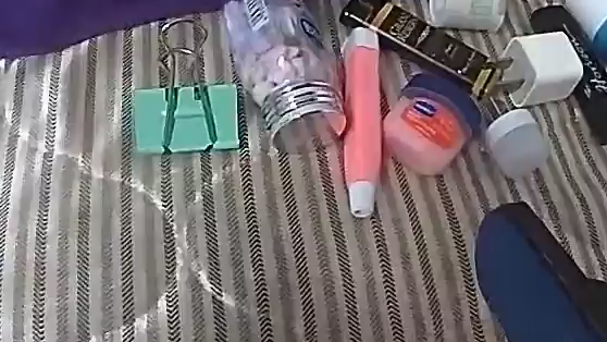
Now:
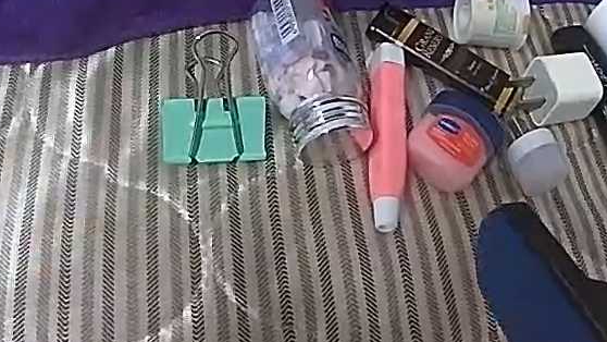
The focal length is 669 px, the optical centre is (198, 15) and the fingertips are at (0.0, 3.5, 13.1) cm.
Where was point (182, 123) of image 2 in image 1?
[155, 113]
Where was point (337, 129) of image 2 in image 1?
[310, 114]
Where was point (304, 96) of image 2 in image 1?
[276, 82]
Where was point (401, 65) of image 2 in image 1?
[376, 50]
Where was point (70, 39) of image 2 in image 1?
[44, 34]
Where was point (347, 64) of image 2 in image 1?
[320, 50]
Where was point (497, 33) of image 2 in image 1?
[474, 15]
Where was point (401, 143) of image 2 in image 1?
[376, 127]
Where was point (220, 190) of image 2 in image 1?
[194, 179]
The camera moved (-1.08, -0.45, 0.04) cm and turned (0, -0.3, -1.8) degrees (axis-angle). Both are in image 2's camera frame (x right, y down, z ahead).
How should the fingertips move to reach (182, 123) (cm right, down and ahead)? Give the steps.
In image 1: (155, 113)
Lens distortion: small
Without the rotation = (155, 113) rotated by (0, 0.3, 1.8) degrees = (155, 112)
Disparity in x = 155 - 182 = -27 px
Pixels from centre = 155 - 198 = -43 px
Depth = (focal length * move right - pixels from centre * move ahead) / disparity = (669 * (-1.08) - (-43) * 0.04) / (-27) = (-722.52 - (-1.72)) / (-27) = -720.8 / (-27) = 26.7 cm
Right of the camera = (x - centre x) * depth / focal length = (182 - 198) * 26.7 / 669 = -0.6 cm
Down from the camera = (y - centre y) * depth / focal length = (123 - 15) * 26.7 / 669 = 4.3 cm
Offset = (right, down, depth) - fingertips = (-0.6, 4.3, 26.7) - (0.0, 3.5, 13.1) = (-0.6, 0.8, 13.6) cm
Is that point where the fingertips would close? no
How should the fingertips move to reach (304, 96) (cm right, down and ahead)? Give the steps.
In image 1: (276, 82)
Lens distortion: small
Without the rotation = (276, 82) rotated by (0, 0.3, 1.8) degrees = (277, 85)
Disparity in x = 277 - 304 = -27 px
Pixels from centre = 277 - 198 = 79 px
Depth = (focal length * move right - pixels from centre * move ahead) / disparity = (669 * (-1.08) - 79 * 0.04) / (-27) = (-722.52 - 3.16) / (-27) = -725.68 / (-27) = 26.9 cm
Right of the camera = (x - centre x) * depth / focal length = (304 - 198) * 26.9 / 669 = 4.3 cm
Down from the camera = (y - centre y) * depth / focal length = (96 - 15) * 26.9 / 669 = 3.3 cm
Offset = (right, down, depth) - fingertips = (4.3, 3.3, 26.9) - (0.0, 3.5, 13.1) = (4.3, -0.2, 13.8) cm
Is that point where the fingertips would close? no
